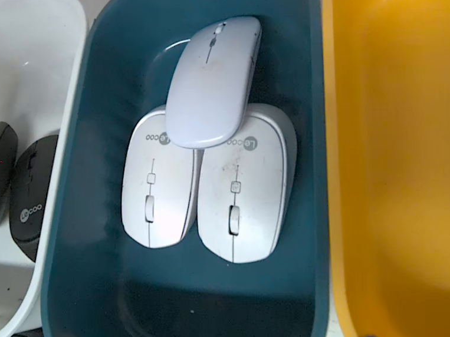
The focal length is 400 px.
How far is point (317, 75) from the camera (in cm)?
21.0
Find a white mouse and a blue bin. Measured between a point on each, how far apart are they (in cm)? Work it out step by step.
White mouse: at (246, 166), depth ≈ 24.6 cm
Blue bin: at (196, 333), depth ≈ 25.4 cm
Difference in the image plane ≈ 10.5 cm
Depth difference = 25.4 − 24.6 = 0.8 cm
Distance = √(difference in the image plane² + depth difference²) = √(10.5² + 0.8²) = 10.5 cm
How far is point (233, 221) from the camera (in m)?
0.247
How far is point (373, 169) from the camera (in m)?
0.245
